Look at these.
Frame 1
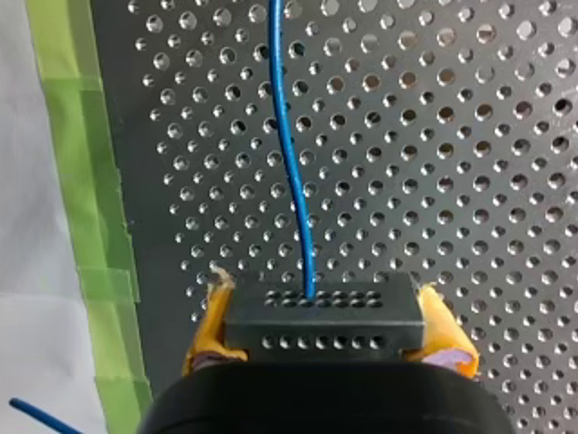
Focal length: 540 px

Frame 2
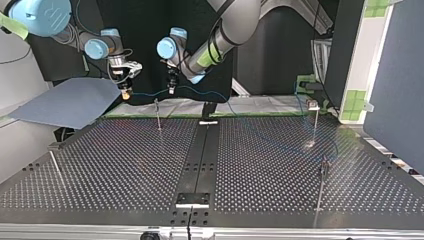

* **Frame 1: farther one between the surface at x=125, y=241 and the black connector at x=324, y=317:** surface at x=125, y=241
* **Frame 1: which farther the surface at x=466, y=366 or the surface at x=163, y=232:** surface at x=163, y=232
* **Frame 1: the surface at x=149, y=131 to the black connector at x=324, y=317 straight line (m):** 0.257
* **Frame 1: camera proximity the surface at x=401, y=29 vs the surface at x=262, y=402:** surface at x=262, y=402
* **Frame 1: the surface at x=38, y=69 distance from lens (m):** 0.338
